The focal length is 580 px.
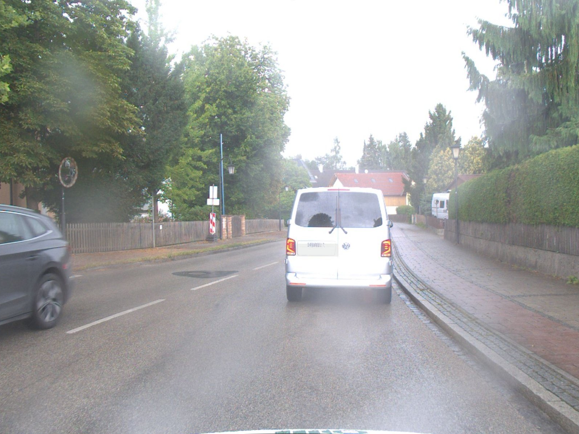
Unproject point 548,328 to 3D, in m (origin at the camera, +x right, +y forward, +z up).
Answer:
(3.19, 7.22, -1.32)

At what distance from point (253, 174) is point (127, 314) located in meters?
31.3

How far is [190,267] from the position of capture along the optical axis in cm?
1692

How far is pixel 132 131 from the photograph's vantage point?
63.9 ft

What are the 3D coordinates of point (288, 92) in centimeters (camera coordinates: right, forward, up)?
(-11, 5255, 1074)

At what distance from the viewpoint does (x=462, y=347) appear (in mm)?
6675

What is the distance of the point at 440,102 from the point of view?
56.8m

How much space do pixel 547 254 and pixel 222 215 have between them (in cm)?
2392

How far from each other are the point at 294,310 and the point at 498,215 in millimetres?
9982

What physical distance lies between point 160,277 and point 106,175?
831 centimetres

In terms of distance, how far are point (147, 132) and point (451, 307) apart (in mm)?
15885

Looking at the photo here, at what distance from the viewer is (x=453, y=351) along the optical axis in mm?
6621

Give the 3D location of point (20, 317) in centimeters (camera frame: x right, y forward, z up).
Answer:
(-327, 712, -116)

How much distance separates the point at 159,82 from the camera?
21644 mm

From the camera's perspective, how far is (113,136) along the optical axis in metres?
20.0

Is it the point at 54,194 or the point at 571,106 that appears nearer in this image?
the point at 571,106

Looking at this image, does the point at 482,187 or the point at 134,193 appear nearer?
the point at 482,187

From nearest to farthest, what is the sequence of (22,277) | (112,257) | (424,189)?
(22,277) → (112,257) → (424,189)

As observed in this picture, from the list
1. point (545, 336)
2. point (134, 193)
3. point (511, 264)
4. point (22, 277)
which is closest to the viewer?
point (545, 336)

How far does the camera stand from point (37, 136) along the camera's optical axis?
2027 centimetres

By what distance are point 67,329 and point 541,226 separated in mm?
10645

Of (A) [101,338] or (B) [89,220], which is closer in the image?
(A) [101,338]

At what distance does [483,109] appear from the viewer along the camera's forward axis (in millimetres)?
19263
